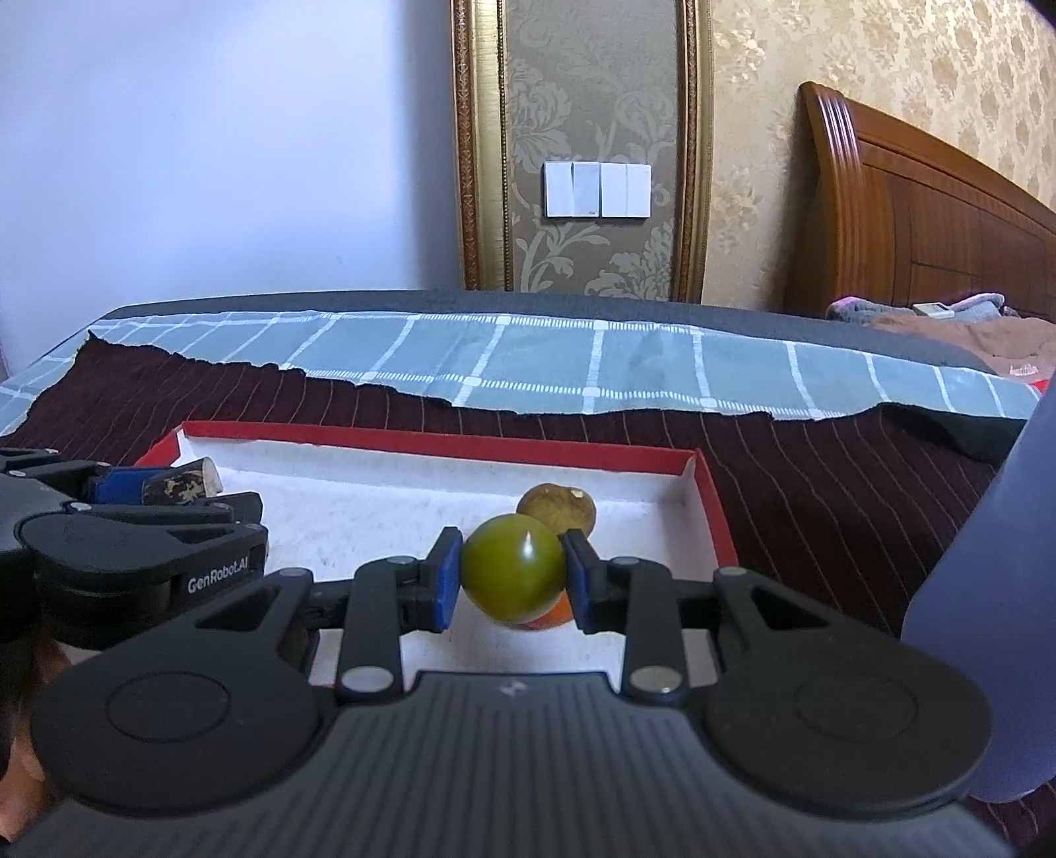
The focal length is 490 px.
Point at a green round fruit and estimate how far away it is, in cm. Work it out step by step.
Pixel: (511, 558)
Endpoints: (512, 513), (512, 623)
Span in pixels = 623 - 513 = 110 px
Real span ~ 3.0 cm
Distance from the camera = focal length * real span / span in pixels = 490 * 3.0 / 110 = 13.4 cm
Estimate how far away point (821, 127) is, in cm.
64.6
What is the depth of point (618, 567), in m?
0.098
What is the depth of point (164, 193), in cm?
69.7
